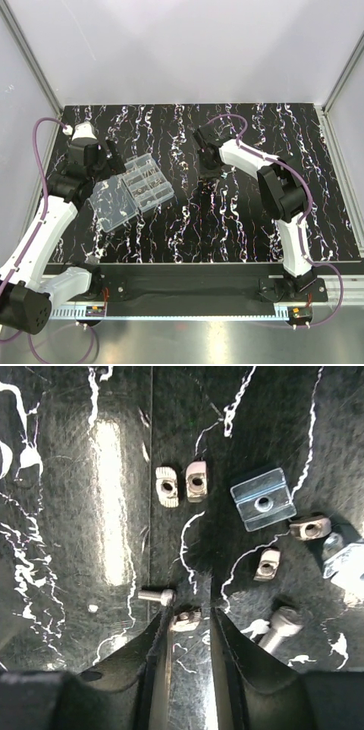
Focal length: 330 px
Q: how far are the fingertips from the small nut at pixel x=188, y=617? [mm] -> It measures 11 millimetres.
